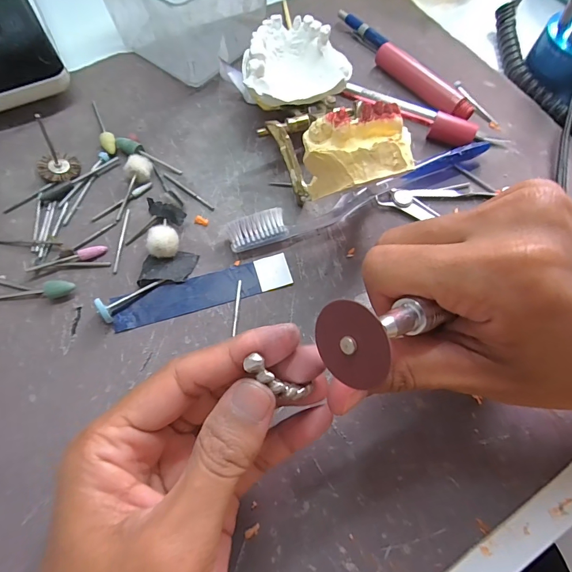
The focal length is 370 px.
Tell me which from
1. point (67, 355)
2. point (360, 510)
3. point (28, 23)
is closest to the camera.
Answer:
point (360, 510)

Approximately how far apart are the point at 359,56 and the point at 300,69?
8.8 cm

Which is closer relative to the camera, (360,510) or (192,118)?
(360,510)

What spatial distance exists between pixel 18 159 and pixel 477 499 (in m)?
0.332

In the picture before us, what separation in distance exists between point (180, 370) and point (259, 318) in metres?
0.086

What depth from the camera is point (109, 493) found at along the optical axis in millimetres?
121

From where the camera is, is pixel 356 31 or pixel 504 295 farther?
pixel 356 31

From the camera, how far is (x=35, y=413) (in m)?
0.187

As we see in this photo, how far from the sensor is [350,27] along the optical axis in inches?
12.31

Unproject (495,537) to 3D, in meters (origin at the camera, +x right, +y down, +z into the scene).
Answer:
(0.099, 0.119, 0.178)

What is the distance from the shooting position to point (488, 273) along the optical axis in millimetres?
111

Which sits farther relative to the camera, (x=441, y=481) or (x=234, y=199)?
(x=234, y=199)

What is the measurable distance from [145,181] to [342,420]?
0.629 ft

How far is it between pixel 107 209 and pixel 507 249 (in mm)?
223

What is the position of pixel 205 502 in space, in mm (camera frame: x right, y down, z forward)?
(-24, 65, 112)

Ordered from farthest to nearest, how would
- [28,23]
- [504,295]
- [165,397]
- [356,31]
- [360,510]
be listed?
[356,31] > [28,23] > [360,510] > [165,397] > [504,295]

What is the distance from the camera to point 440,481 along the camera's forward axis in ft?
0.606

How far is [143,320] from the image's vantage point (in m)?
0.209

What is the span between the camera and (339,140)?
17.6 cm

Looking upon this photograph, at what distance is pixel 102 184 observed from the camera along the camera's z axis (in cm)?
24.3

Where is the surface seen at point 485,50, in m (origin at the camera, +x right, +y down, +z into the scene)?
(0.172, -0.203, 0.323)

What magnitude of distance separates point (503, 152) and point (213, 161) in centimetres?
20.9

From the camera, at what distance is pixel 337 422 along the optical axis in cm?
19.3
